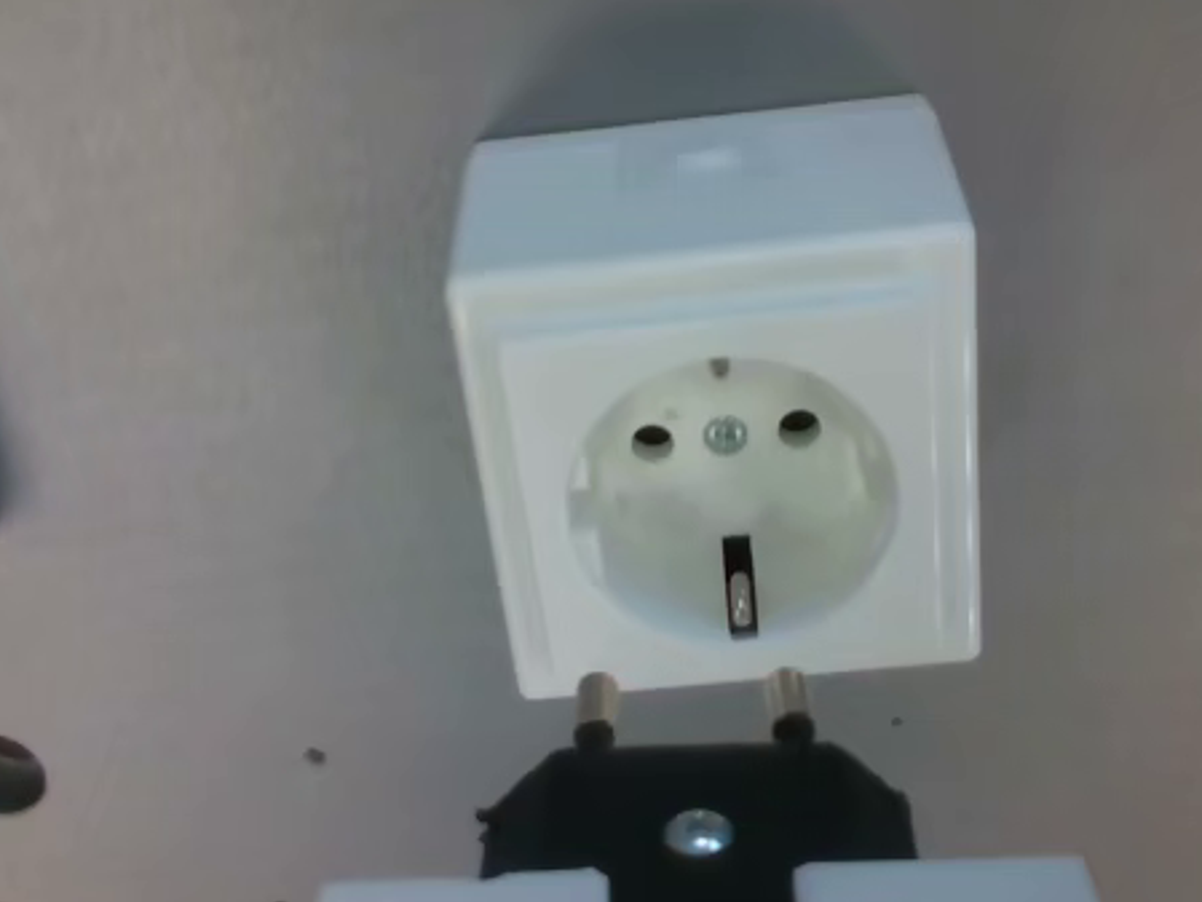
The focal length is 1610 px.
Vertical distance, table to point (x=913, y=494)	50 millimeters
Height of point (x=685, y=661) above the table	49 millimeters
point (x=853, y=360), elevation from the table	49 millimeters
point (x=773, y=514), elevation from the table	35 millimeters
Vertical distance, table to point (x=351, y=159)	0 millimeters
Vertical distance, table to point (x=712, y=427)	33 millimeters
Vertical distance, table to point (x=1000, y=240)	0 millimeters
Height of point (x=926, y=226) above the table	44 millimeters
